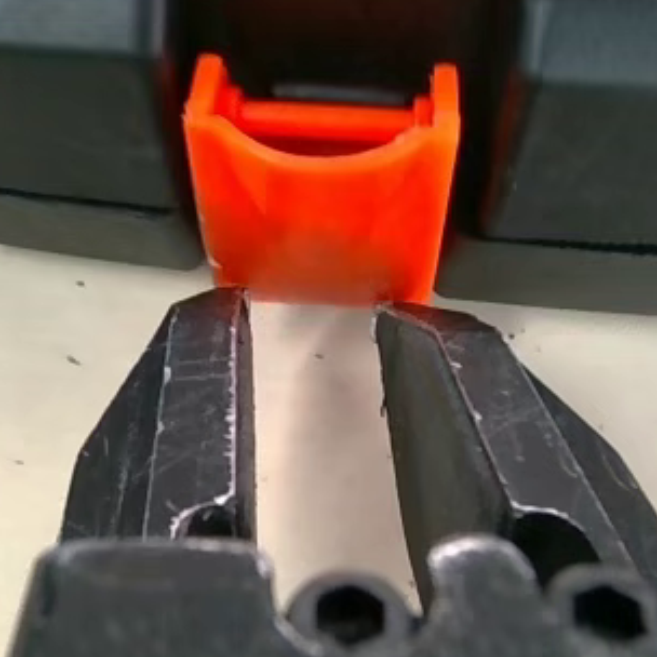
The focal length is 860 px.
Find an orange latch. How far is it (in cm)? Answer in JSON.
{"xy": [323, 193], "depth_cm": 8.2}
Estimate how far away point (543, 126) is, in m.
0.08
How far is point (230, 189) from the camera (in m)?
0.08
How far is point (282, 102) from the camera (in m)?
0.10
